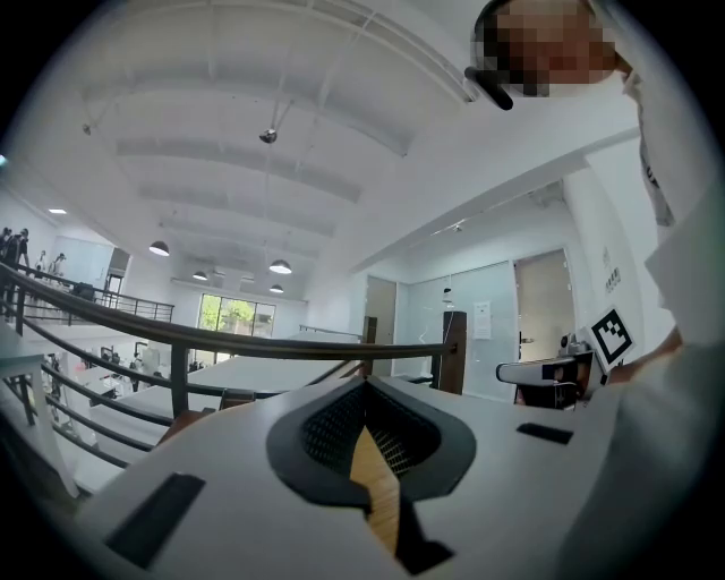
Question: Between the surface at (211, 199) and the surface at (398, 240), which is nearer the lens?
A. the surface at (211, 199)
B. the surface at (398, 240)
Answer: B. the surface at (398, 240)

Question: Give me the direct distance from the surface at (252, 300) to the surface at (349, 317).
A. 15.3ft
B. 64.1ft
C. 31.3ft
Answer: A. 15.3ft

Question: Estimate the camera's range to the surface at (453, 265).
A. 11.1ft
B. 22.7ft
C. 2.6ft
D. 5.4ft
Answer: A. 11.1ft

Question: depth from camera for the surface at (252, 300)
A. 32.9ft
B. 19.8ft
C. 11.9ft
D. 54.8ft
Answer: B. 19.8ft

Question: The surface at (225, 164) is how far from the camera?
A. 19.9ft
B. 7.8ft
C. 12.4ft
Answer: B. 7.8ft

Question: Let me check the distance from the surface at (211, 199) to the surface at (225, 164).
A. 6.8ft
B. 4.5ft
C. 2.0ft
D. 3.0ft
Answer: B. 4.5ft

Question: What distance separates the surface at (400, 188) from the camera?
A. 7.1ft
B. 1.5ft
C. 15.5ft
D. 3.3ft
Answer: A. 7.1ft

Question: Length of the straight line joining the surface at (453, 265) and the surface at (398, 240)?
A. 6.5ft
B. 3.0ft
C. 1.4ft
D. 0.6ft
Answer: A. 6.5ft

